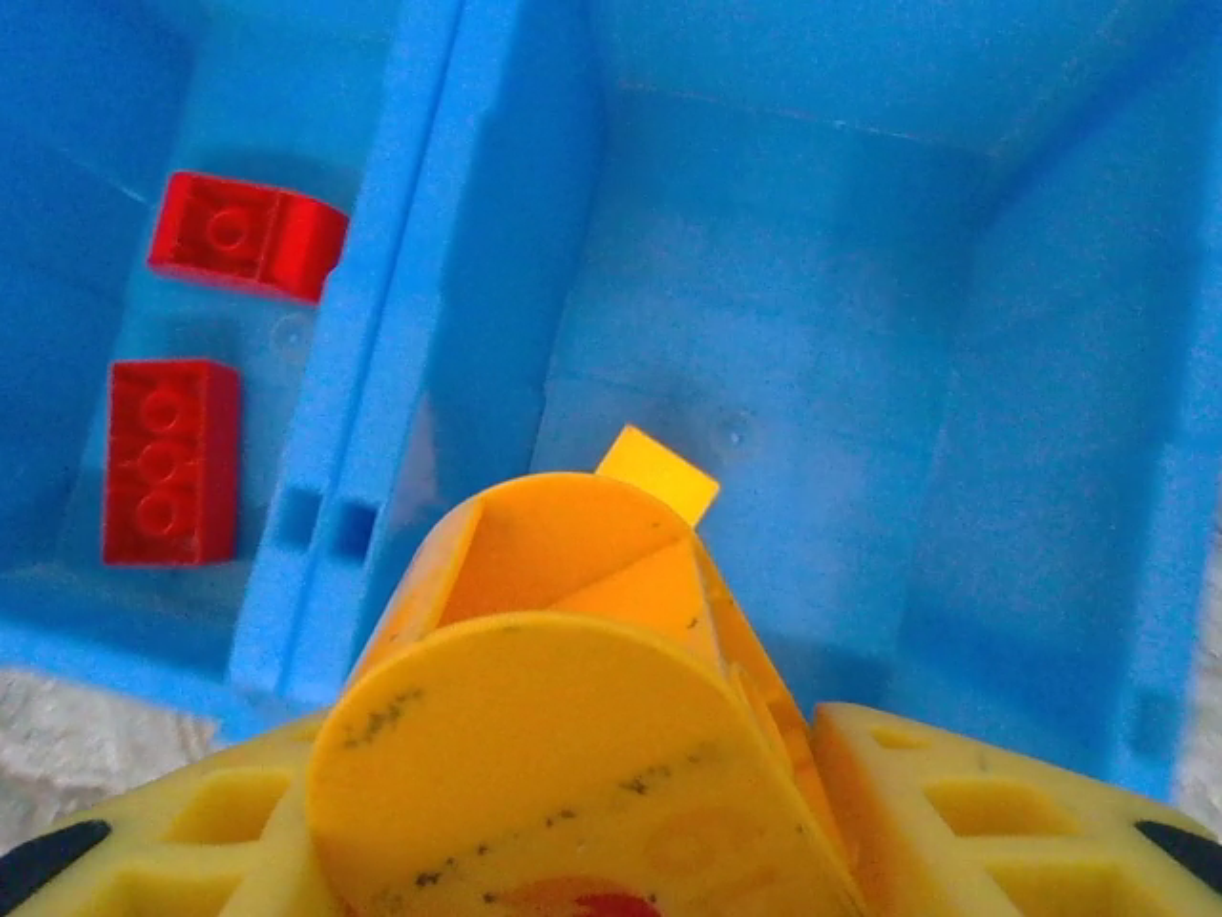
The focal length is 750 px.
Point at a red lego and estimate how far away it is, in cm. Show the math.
Pixel: (176, 409)
Endpoints: (168, 564), (175, 361)
Apparent size = √((175 - 168)² + (564 - 361)²) = 203 px
True size ≈ 6.4 cm
Distance = focal length × true size / apparent size = 750 × 6.4 / 203 = 23.6 cm
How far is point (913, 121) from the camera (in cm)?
23.9
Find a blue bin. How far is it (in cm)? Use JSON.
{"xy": [881, 256], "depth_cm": 24.3}
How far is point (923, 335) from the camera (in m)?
0.240
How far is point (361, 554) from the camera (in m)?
0.137
